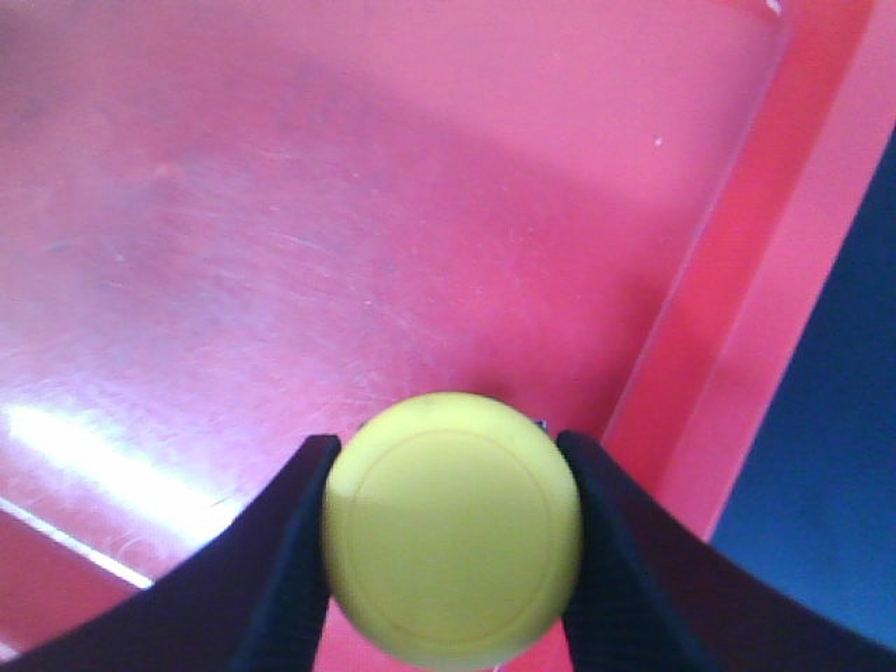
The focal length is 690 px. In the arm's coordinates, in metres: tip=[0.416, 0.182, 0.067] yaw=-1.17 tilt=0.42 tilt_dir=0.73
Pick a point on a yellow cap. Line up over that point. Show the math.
Yellow cap: at (452, 521)
Going straight down, the gripper lands at: (446, 486)
Offset right in the picture ≈ 0.003 m
Offset up in the picture ≈ 0.000 m
Picture right, in the arm's axes = (cos(yaw), sin(yaw)) = (cos(-1.17), sin(-1.17)) = (0.390, -0.921)
Picture up, in the arm's axes = (-sin(yaw), cos(yaw)) = (0.921, 0.390)
Move = offset right × picture right + offset up × picture up = 0.003 × (0.390, -0.921) + 0.000 × (0.921, 0.390) = (0.001, -0.003) m
Target = tip + move = (0.416, 0.182) + (0.001, -0.003) = (0.417, 0.179) m
Distance to move = √(0.001² + (-0.003)²) = 0.003 m
Lined up before moving (within 0.02 m)? 0.003 < 0.02, so yes
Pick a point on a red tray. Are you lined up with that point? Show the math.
Red tray: at (290, 217)
Going straight down, the gripper lands at: (446, 486)
Offset right in the picture ≈ -0.057 m
Offset up in the picture ≈ 0.061 m
Picture right, in the arm's axes = (cos(yaw), sin(yaw)) = (cos(-1.17), sin(-1.17)) = (0.390, -0.921)
Picture up, in the arm's axes = (-sin(yaw), cos(yaw)) = (0.921, 0.390)
Move = offset right × picture right + offset up × picture up = -0.057 × (0.390, -0.921) + 0.061 × (0.921, 0.390) = (0.034, 0.076) m
Target = tip + move = (0.416, 0.182) + (0.034, 0.076) = (0.450, 0.258) m
Distance to move = √(0.034² + 0.076²) = 0.083 m
Lined up (within 0.02 m)? 0.083 ≥ 0.02, so no
